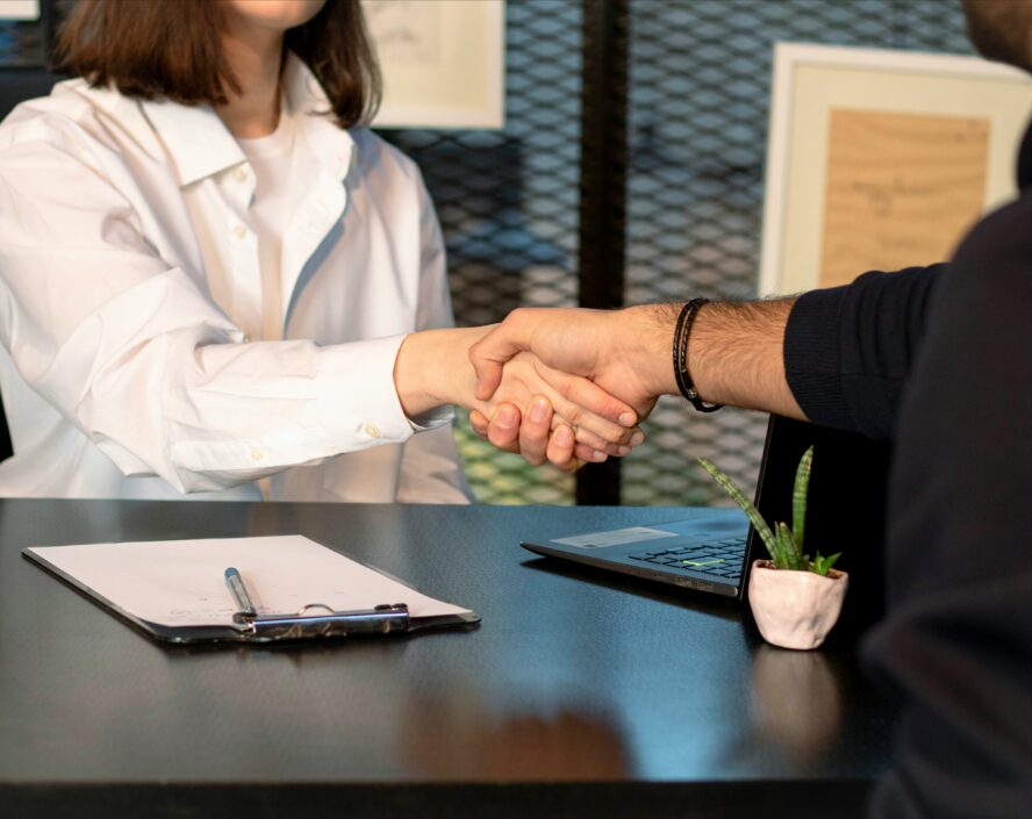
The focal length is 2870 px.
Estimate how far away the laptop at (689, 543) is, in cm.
211.3
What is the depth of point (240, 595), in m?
2.02
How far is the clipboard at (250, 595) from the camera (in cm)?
205.4
